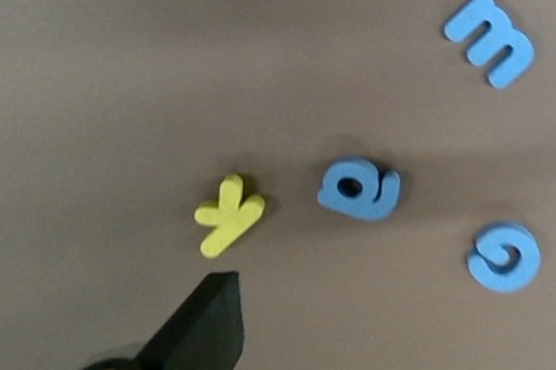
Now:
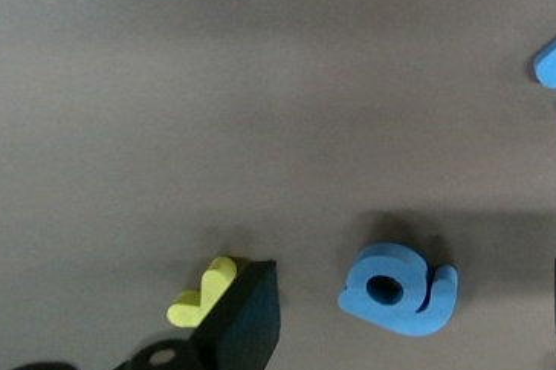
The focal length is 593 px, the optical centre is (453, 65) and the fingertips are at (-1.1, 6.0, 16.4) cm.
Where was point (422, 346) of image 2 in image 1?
[378, 228]
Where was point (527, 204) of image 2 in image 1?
[444, 123]
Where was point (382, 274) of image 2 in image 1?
[347, 176]
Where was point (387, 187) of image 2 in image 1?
[348, 116]
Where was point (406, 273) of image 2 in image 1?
[364, 176]
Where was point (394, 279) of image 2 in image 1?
[356, 179]
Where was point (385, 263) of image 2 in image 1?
[349, 169]
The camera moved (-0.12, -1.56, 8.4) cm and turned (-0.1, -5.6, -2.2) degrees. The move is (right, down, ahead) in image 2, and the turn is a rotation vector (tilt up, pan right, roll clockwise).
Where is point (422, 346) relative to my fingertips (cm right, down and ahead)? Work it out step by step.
In image 1: (378, 228)
Lens distortion: small
Without the rotation = (378, 228) rotated by (0.1, 5.6, 2.2) degrees = (430, 224)
Shift in y = 224 - 346 = -122 px
Pixels from centre = 224 - 65 = 159 px
Depth = (focal length × move down - pixels from centre × move ahead) / shift = (593 × (-1.56) - 159 × 8.4) / (-122) = (-925.08 - 1335.6) / (-122) = -2260.68 / (-122) = 18.5 cm
Right of the camera = (x - centre x) × depth / focal length = (422 - 453) × 18.5 / 593 = -1.0 cm
Down from the camera = (y - centre y) × depth / focal length = (346 - 65) × 18.5 / 593 = 8.8 cm
Offset = (right, down, depth) - fingertips = (-1.0, 8.8, 18.5) - (-1.1, 6.0, 16.4) = (0.1, 2.8, 2.1) cm
Between the fingers? no
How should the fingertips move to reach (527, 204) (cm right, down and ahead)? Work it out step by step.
In image 1: (444, 123)
Lens distortion: small
Without the rotation = (444, 123) rotated by (0.1, 5.6, 2.2) degrees = (500, 123)
Shift in y = 123 - 204 = -81 px
Pixels from centre = 123 - 65 = 58 px
Depth = (focal length × move down - pixels from centre × move ahead) / shift = (593 × (-1.56) - 58 × 8.4) / (-81) = (-925.08 - 487.2) / (-81) = -1412.28 / (-81) = 17.4 cm
Right of the camera = (x - centre x) × depth / focal length = (527 - 453) × 17.4 / 593 = 2.2 cm
Down from the camera = (y - centre y) × depth / focal length = (204 - 65) × 17.4 / 593 = 4.1 cm
Offset = (right, down, depth) - fingertips = (2.2, 4.1, 17.4) - (-1.1, 6.0, 16.4) = (3.3, -1.9, 1.0) cm
Between the fingers? maybe
